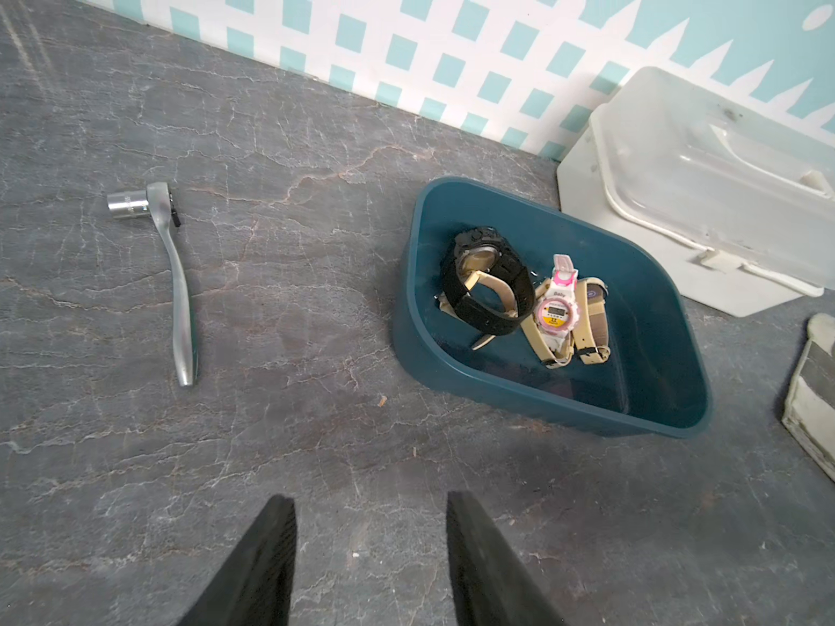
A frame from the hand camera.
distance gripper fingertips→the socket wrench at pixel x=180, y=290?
7.9 inches.

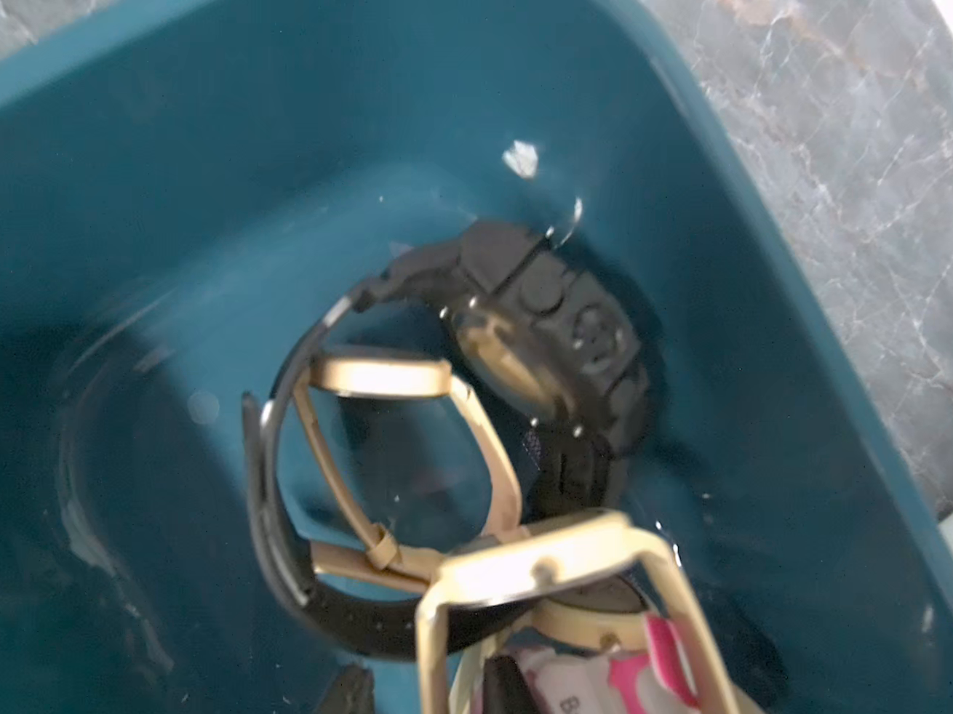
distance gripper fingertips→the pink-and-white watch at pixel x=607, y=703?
1.3 inches.

